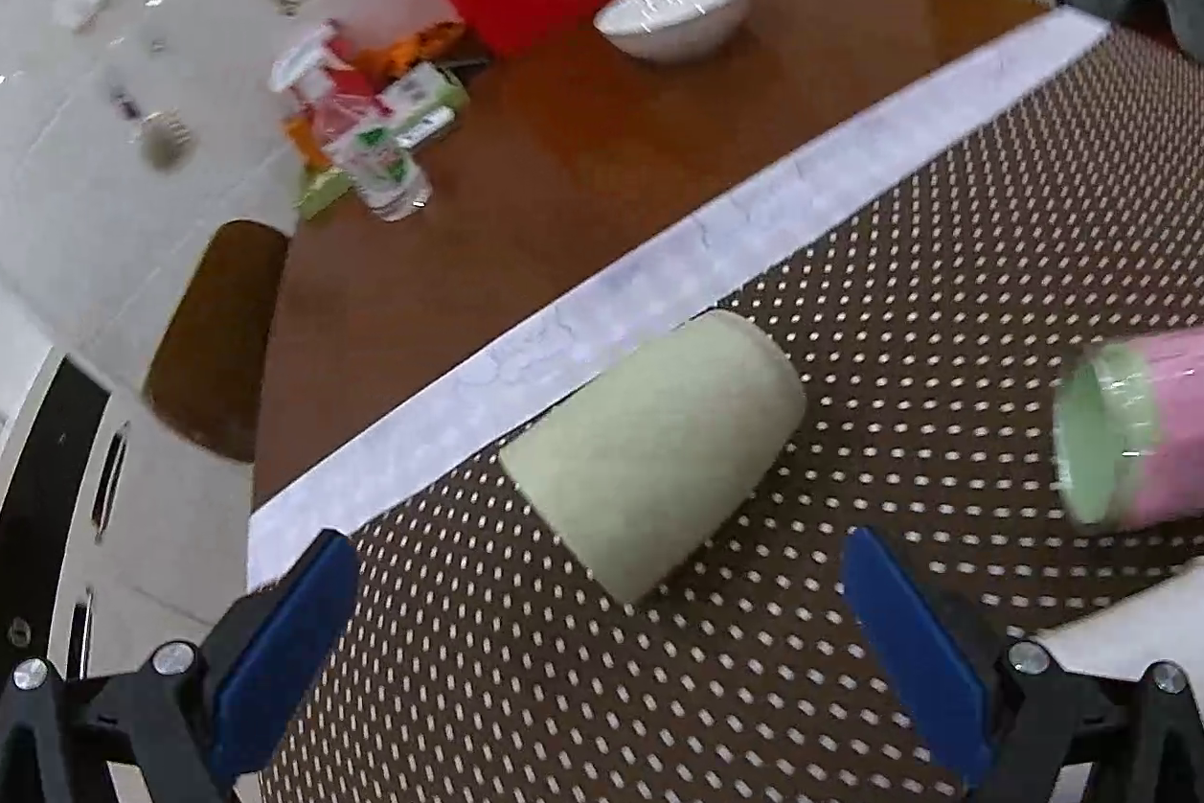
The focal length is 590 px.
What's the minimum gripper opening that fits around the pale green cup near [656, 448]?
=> 7.2 centimetres.
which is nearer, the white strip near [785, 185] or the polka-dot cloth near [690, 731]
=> The polka-dot cloth.
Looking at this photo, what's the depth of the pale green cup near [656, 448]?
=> 19.7 centimetres.
